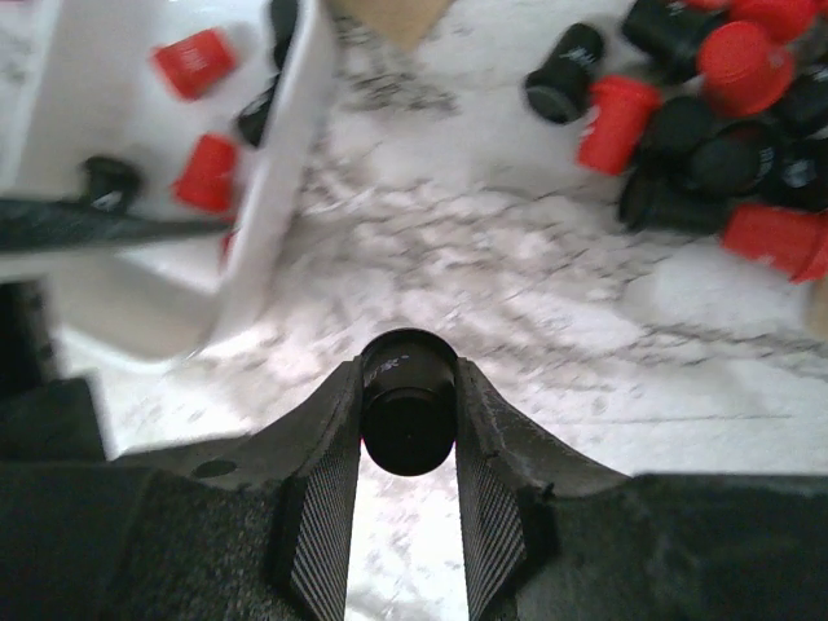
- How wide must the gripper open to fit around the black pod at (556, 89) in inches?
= 1.1
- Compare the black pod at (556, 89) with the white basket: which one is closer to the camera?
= black pod
